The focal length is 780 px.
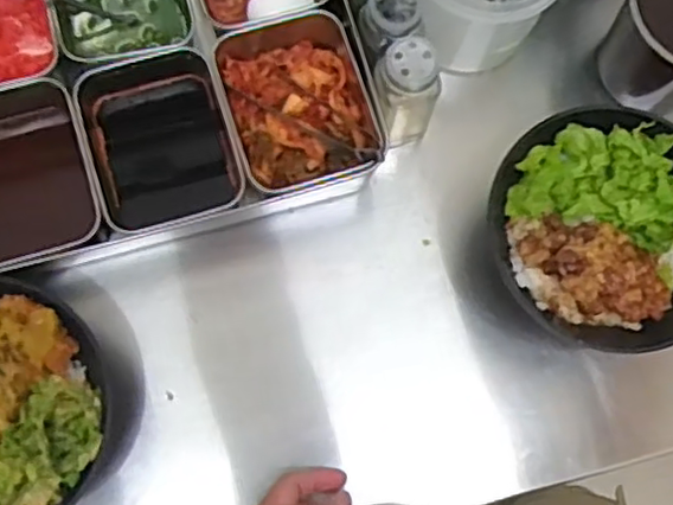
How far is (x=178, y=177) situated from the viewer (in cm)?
134.4

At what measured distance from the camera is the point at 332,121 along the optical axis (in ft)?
1.995

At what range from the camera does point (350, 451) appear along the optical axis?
122.4 centimetres

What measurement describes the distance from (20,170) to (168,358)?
2.043ft

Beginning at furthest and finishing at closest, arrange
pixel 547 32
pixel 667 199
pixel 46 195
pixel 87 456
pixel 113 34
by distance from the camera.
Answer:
pixel 46 195, pixel 547 32, pixel 113 34, pixel 667 199, pixel 87 456

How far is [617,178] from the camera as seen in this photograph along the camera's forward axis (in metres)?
0.583

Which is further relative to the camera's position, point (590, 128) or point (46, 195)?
point (46, 195)

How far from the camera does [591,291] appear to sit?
56.4 cm

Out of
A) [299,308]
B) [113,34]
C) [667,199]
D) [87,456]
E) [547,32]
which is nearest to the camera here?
[87,456]

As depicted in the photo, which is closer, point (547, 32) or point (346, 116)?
point (346, 116)

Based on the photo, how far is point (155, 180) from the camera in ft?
4.275

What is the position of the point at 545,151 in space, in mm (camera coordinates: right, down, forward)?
(157, -76, 589)

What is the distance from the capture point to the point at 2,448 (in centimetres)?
52.4

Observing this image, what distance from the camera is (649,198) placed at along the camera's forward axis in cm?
57.6

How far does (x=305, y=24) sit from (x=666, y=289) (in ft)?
1.146

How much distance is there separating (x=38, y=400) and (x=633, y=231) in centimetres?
44.2

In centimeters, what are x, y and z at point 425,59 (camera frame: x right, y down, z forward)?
(6.4, -13.7, 56.3)

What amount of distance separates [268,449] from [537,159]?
78.9 centimetres

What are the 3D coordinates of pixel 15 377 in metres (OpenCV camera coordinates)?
(-0.218, 0.085, 0.527)

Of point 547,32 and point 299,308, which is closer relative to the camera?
point 547,32

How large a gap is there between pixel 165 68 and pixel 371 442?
0.782m

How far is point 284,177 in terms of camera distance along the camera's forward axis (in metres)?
0.601

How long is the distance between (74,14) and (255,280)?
26.11 inches
